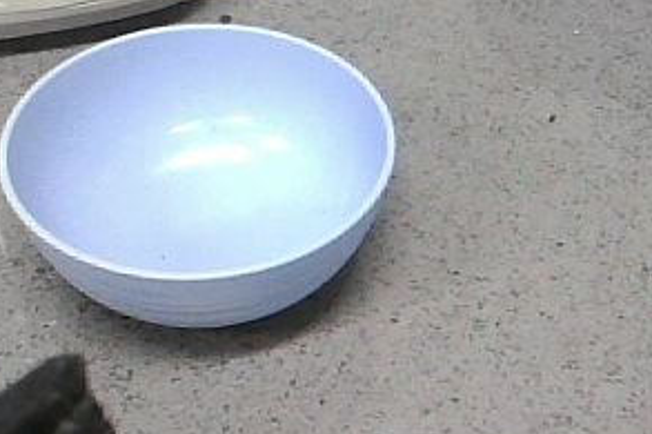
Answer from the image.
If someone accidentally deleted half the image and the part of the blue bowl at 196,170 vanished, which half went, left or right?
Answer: left
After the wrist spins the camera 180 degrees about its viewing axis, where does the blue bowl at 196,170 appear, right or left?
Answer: right
